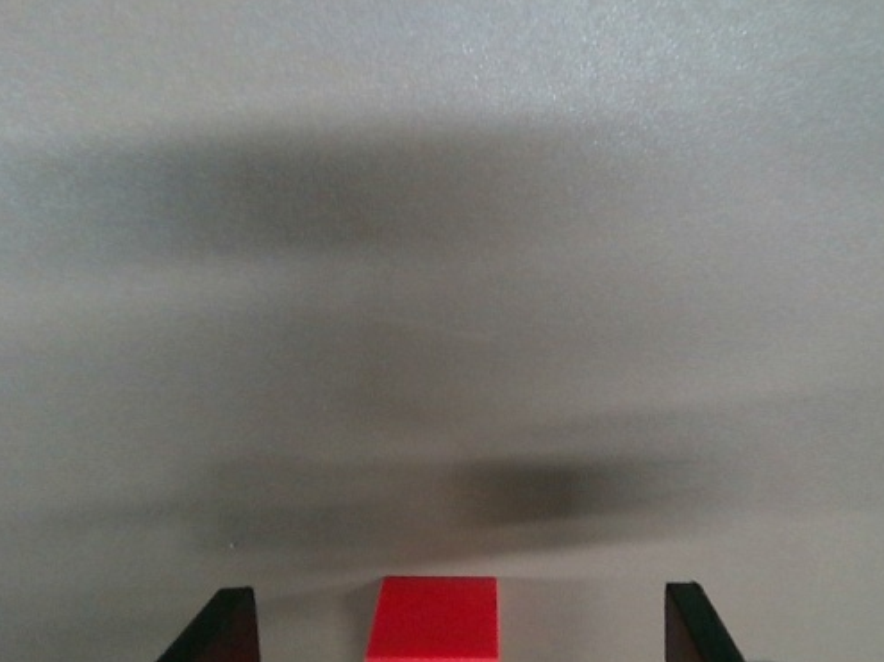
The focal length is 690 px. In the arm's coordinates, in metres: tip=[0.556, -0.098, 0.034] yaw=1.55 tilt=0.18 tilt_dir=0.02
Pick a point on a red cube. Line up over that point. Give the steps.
Red cube: at (434, 643)
Spot straight below the gripper: (467, 504)
Offset right in the image ≈ -0.009 m
Offset up in the image ≈ -0.027 m
Image right, in the arm's axes = (cos(yaw), sin(yaw)) = (cos(1.55), sin(1.55)) = (0.021, 1.000)
Image up, in the arm's axes = (-sin(yaw), cos(yaw)) = (-1.000, 0.021)
Move = offset right * image right + offset up * image up = -0.009 * (0.021, 1.000) + (-0.027) * (-1.000, 0.021) = (0.027, -0.010) m
Goal = tip + move = (0.556, -0.098) + (0.027, -0.010) = (0.583, -0.108) m
Distance to move = sqrt(0.027^2 + (-0.010)^2) = 0.029 m
Already lined up (within 0.02 m)? 0.029 >= 0.02, so no
